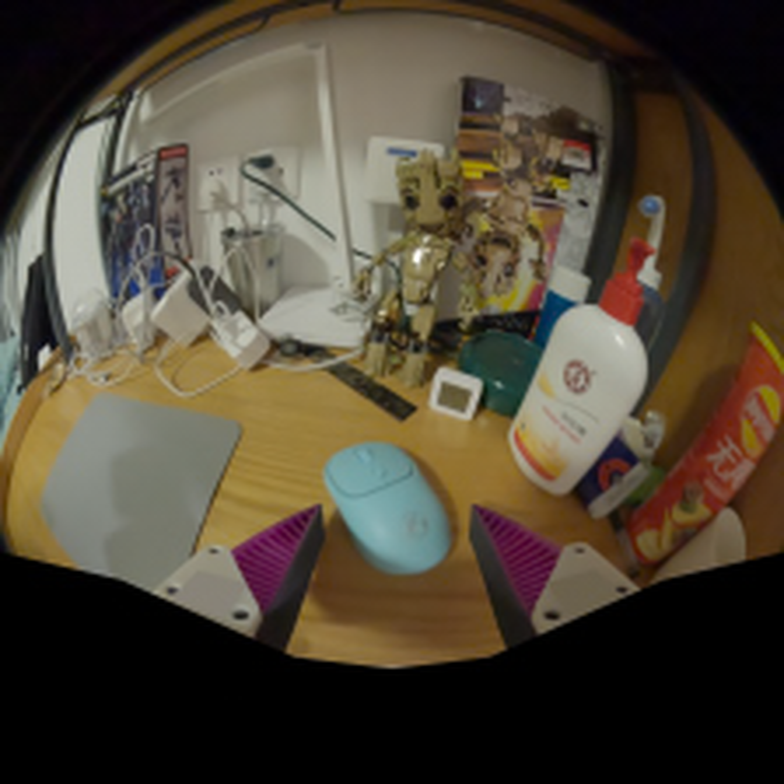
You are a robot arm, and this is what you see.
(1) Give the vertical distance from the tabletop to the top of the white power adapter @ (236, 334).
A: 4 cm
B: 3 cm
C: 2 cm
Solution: A
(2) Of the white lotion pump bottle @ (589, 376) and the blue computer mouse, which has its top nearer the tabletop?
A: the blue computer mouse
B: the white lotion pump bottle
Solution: A
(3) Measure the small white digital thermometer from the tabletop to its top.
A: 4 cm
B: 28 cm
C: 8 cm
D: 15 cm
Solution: A
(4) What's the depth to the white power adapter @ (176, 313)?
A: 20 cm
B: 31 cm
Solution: B
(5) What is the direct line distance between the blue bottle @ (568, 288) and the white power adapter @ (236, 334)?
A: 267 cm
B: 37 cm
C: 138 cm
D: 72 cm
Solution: B
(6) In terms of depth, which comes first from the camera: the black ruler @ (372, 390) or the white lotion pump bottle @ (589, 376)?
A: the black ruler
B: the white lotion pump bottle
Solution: B
